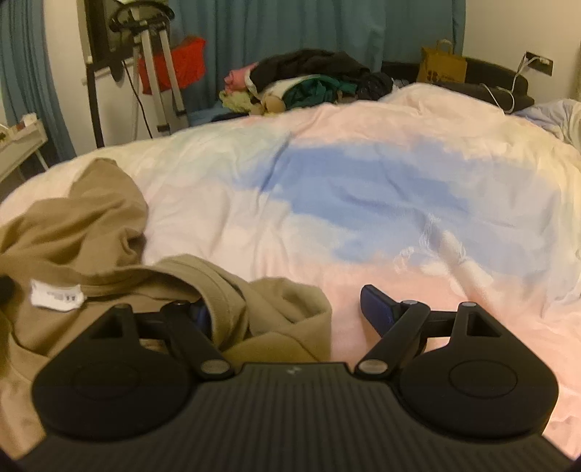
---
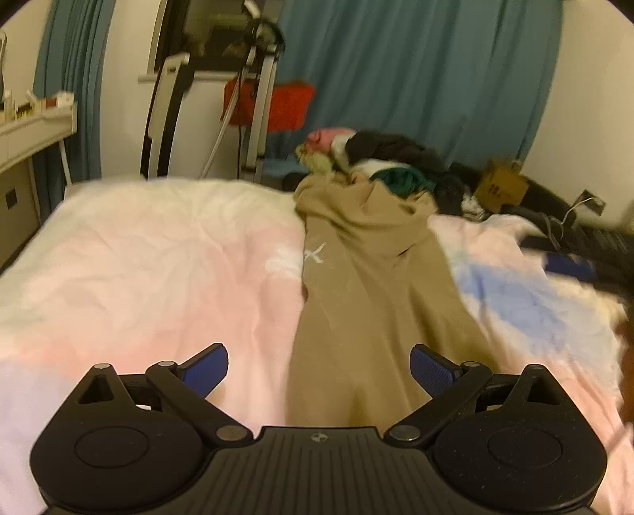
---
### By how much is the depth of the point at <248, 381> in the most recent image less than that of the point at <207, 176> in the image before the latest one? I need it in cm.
10.6 cm

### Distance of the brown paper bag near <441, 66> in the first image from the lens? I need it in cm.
roughly 110.5 cm

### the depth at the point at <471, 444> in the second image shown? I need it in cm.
roughly 5.2 cm

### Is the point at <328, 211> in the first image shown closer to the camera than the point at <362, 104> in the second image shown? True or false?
true

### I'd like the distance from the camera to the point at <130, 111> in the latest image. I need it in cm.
roughly 114.7 cm

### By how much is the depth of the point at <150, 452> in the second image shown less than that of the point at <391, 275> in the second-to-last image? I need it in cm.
16.7 cm

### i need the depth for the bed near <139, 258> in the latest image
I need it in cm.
roughly 30.1 cm

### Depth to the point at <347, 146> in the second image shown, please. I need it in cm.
roughly 110.4 cm

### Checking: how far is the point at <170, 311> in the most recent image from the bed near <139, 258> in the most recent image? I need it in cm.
roughly 9.4 cm

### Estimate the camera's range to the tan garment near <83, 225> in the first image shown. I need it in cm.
roughly 21.8 cm

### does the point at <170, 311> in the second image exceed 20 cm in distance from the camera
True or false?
true

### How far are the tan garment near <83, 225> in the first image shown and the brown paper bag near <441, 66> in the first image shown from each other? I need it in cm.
roughly 158.1 cm

